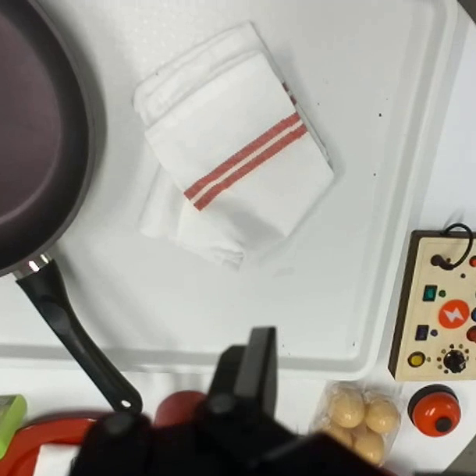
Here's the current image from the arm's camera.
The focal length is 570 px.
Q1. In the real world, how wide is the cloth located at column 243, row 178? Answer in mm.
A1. About 174 mm.

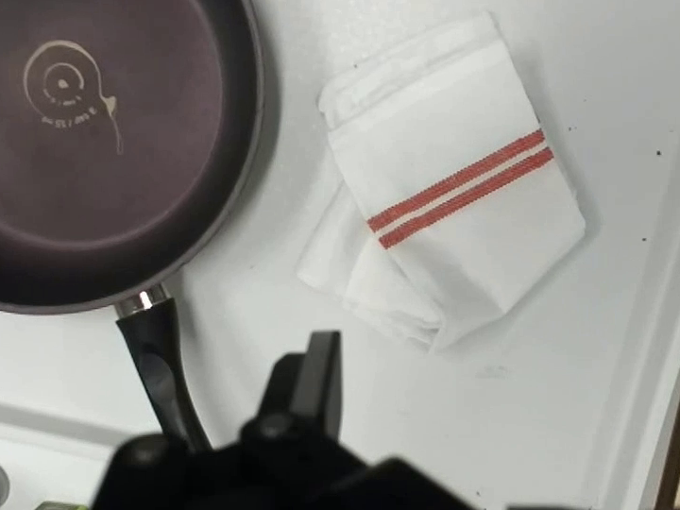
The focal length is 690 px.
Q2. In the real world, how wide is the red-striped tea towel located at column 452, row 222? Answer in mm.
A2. About 187 mm.

